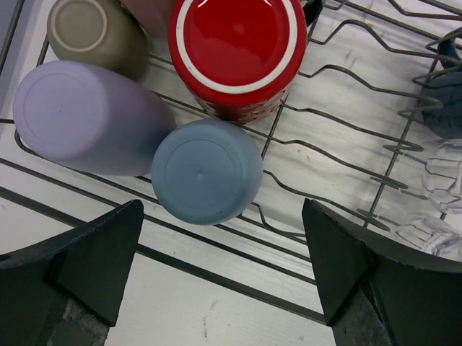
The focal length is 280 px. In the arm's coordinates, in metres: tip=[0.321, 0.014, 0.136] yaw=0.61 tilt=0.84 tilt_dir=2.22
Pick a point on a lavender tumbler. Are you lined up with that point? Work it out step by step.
Lavender tumbler: pixel (80, 115)
Where the gripper would land if lowered vertically: (221, 218)
Offset right in the picture ≈ -0.075 m
Offset up in the picture ≈ 0.056 m
Picture right, in the arm's axes = (cos(yaw), sin(yaw)) = (cos(0.61), sin(0.61)) = (0.820, 0.573)
Picture up, in the arm's axes = (-sin(yaw), cos(yaw)) = (-0.573, 0.820)
Move = offset right × picture right + offset up × picture up = -0.075 × (0.820, 0.573) + 0.056 × (-0.573, 0.820) = (-0.094, 0.003) m
New position = tip + move = (0.321, 0.014) + (-0.094, 0.003) = (0.227, 0.017) m
Length of the move = √((-0.094)² + 0.003²) = 0.094 m
Lined up (within 0.02 m)? 0.094 ≥ 0.02, so no
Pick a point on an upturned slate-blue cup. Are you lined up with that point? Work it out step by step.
Upturned slate-blue cup: pixel (207, 171)
Where the gripper would land if lowered vertically: (221, 218)
Offset right in the picture ≈ -0.007 m
Offset up in the picture ≈ 0.026 m
Picture right, in the arm's axes = (cos(yaw), sin(yaw)) = (cos(0.61), sin(0.61)) = (0.820, 0.573)
Picture up, in the arm's axes = (-sin(yaw), cos(yaw)) = (-0.573, 0.820)
Move = offset right × picture right + offset up × picture up = -0.007 × (0.820, 0.573) + 0.026 × (-0.573, 0.820) = (-0.021, 0.017) m
New position = tip + move = (0.321, 0.014) + (-0.021, 0.017) = (0.300, 0.031) m
Length of the move = √((-0.021)² + 0.017²) = 0.027 m
Lined up (within 0.02 m)? 0.027 ≥ 0.02, so no
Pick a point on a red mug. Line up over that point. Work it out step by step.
Red mug: pixel (238, 42)
Where the gripper would land if lowered vertically: (221, 218)
Offset right in the picture ≈ 0.009 m
Offset up in the picture ≈ 0.101 m
Picture right, in the arm's axes = (cos(yaw), sin(yaw)) = (cos(0.61), sin(0.61)) = (0.820, 0.573)
Picture up, in the arm's axes = (-sin(yaw), cos(yaw)) = (-0.573, 0.820)
Move = offset right × picture right + offset up × picture up = 0.009 × (0.820, 0.573) + 0.101 × (-0.573, 0.820) = (-0.050, 0.088) m
New position = tip + move = (0.321, 0.014) + (-0.050, 0.088) = (0.271, 0.102) m
Length of the move = √((-0.050)² + 0.088²) = 0.101 m
Lined up before moving (within 0.02 m)? 0.101 ≥ 0.02, so no
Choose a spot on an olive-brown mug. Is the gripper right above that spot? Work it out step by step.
Olive-brown mug: pixel (86, 32)
Where the gripper would land if lowered vertically: (221, 218)
Offset right in the picture ≈ -0.101 m
Offset up in the picture ≈ 0.126 m
Picture right, in the arm's axes = (cos(yaw), sin(yaw)) = (cos(0.61), sin(0.61)) = (0.820, 0.573)
Picture up, in the arm's axes = (-sin(yaw), cos(yaw)) = (-0.573, 0.820)
Move = offset right × picture right + offset up × picture up = -0.101 × (0.820, 0.573) + 0.126 × (-0.573, 0.820) = (-0.155, 0.045) m
New position = tip + move = (0.321, 0.014) + (-0.155, 0.045) = (0.166, 0.059) m
Length of the move = √((-0.155)² + 0.045²) = 0.161 m
Lined up (within 0.02 m)? 0.161 ≥ 0.02, so no
